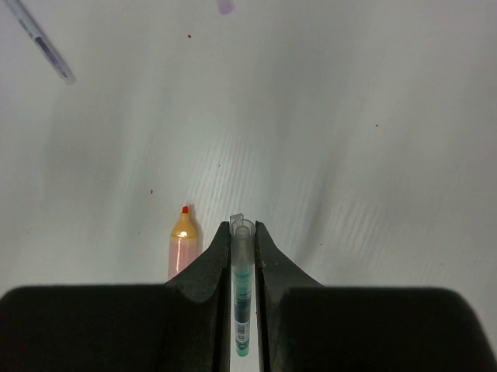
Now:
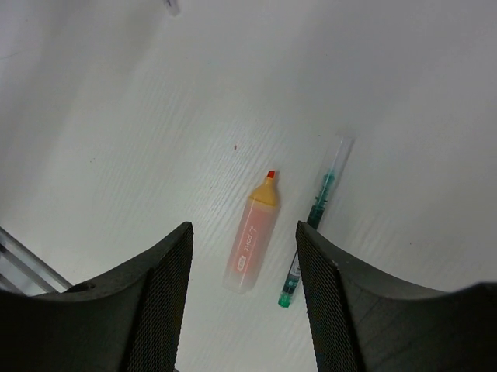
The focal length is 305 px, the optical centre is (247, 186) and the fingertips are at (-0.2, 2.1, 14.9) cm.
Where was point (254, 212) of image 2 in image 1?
[178, 249]
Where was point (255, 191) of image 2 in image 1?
[175, 229]
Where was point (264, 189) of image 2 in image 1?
[182, 225]
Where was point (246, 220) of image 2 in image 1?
[173, 258]
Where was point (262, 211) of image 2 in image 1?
[185, 245]
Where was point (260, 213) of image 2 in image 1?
[184, 248]
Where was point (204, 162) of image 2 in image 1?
[129, 212]
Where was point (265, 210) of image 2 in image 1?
[188, 244]
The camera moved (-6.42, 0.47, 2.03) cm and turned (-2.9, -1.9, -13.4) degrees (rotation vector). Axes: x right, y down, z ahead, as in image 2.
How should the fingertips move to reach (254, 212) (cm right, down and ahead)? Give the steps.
Same point in image 1: (178, 249)
Lens distortion: small
With the camera's turn undone = (178, 249) rotated by (2.9, 1.9, 13.4) degrees = (178, 217)
Parallax in x = 178 - 254 = -76 px
Pixels from centre = 178 - 247 = -69 px
Depth = (focal length * move right - pixels from centre * move ahead) / parallax = (305 * (-6.42) - (-69) * 2.03) / (-76) = (-1958.1 - (-140.07)) / (-76) = -1818.03 / (-76) = 23.9 cm
Right of the camera = (x - centre x) * depth / focal length = (254 - 247) * 23.9 / 305 = 0.5 cm
Down from the camera = (y - centre y) * depth / focal length = (212 - 186) * 23.9 / 305 = 2.0 cm
Offset = (right, down, depth) - fingertips = (0.5, 2.0, 23.9) - (-0.2, 2.1, 14.9) = (0.7, -0.1, 9.0) cm
If I closed now, would that point be between the fingertips? no
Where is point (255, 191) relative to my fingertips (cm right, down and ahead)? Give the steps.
Same point in image 1: (175, 229)
Lens distortion: small
With the camera's turn undone = (175, 229) rotated by (2.9, 1.9, 13.4) degrees = (180, 197)
Parallax in x = 180 - 255 = -75 px
Pixels from centre = 180 - 247 = -67 px
Depth = (focal length * move right - pixels from centre * move ahead) / parallax = (305 * (-6.42) - (-67) * 2.03) / (-75) = (-1958.1 - (-136.01)) / (-75) = -1822.09 / (-75) = 24.3 cm
Right of the camera = (x - centre x) * depth / focal length = (255 - 247) * 24.3 / 305 = 0.6 cm
Down from the camera = (y - centre y) * depth / focal length = (191 - 186) * 24.3 / 305 = 0.4 cm
Offset = (right, down, depth) - fingertips = (0.6, 0.4, 24.3) - (-0.2, 2.1, 14.9) = (0.8, -1.7, 9.4) cm
If I closed now, would that point be between the fingertips? no
